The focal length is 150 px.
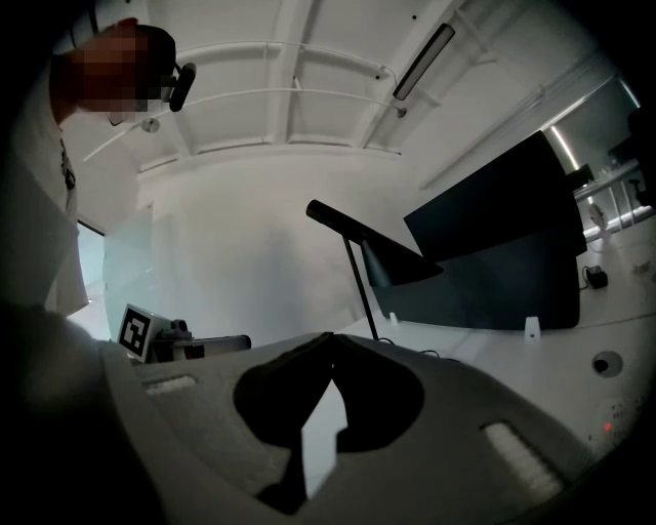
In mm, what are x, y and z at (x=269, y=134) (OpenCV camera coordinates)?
(-971, -2008, 2023)

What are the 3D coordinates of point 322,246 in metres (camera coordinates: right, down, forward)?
(-0.081, -0.147, 1.846)

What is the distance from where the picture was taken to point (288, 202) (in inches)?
75.26

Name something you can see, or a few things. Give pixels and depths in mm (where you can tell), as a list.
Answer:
- black lamp (390, 265): 275 mm
- dark partition (492, 268)

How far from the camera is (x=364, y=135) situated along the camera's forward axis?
2387mm

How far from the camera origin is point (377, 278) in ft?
0.96

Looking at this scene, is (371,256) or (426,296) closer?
(371,256)

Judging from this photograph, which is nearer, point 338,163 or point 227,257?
point 227,257

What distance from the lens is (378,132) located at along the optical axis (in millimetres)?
2537

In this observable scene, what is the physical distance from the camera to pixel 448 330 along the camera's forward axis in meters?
0.45

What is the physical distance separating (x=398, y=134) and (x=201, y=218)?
3921 mm

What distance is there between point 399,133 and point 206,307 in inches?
174.30

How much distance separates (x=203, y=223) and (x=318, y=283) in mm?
1587

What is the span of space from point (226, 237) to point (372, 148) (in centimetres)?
317.6

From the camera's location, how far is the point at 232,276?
150.2 cm

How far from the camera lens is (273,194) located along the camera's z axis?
1895 millimetres

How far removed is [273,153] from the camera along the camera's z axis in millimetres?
2103

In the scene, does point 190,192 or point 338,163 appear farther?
point 338,163
